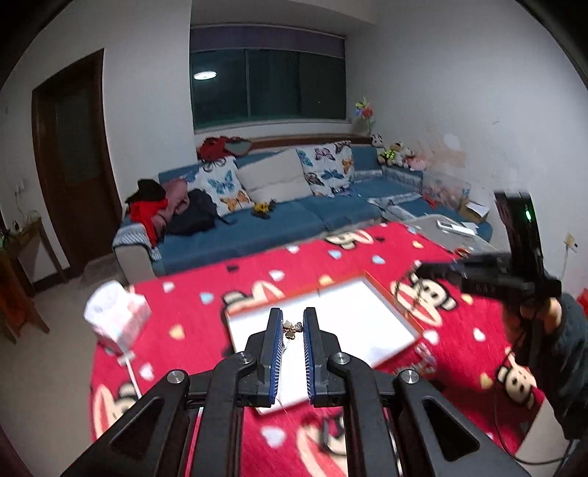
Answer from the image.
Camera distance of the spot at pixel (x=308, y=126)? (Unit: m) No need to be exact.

about 2.48m

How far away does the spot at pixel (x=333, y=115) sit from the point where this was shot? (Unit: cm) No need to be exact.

about 270cm

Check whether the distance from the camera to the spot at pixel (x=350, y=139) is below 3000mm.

yep

